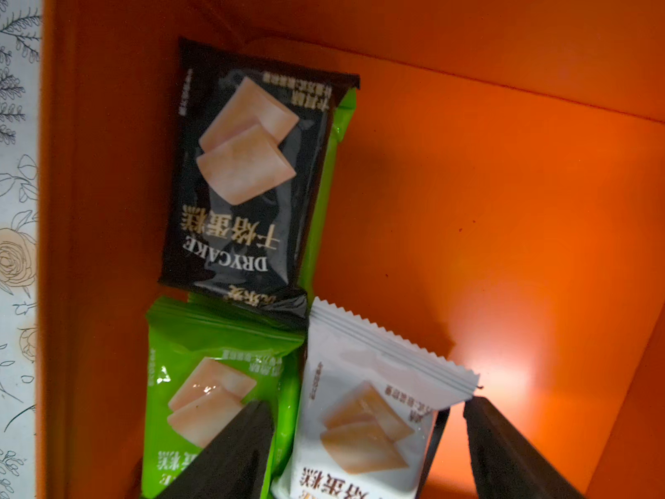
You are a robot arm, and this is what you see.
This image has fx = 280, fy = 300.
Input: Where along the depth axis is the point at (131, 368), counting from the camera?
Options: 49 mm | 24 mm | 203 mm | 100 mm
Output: 100 mm
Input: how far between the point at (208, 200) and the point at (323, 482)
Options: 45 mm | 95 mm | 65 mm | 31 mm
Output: 95 mm
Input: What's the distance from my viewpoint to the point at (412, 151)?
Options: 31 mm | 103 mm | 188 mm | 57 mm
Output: 103 mm
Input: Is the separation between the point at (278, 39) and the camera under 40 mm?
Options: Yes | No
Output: No
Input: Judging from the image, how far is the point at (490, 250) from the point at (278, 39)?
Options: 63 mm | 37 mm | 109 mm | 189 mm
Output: 109 mm
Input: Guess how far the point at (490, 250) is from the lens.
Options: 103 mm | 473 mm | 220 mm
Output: 103 mm
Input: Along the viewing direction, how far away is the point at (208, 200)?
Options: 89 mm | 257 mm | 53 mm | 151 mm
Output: 89 mm
